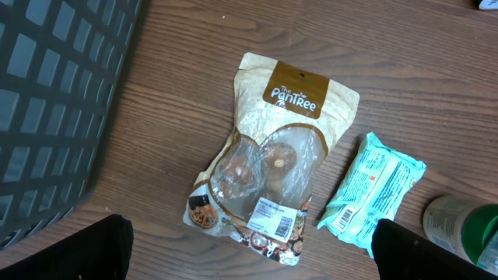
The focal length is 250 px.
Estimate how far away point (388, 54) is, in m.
0.322
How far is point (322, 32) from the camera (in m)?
0.325
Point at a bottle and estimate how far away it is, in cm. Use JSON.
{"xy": [461, 218], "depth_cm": 25.6}
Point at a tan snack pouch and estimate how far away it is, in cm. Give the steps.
Position in the image: (247, 203)
Endpoints: (238, 241), (305, 70)
Size in the image = √((305 - 238)² + (241 - 70)²) = 184 px
Actual size ≈ 21.9 cm
Depth = focal length × actual size / size in the image = 250 × 21.9 / 184 = 29.8 cm
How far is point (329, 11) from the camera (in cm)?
32.7
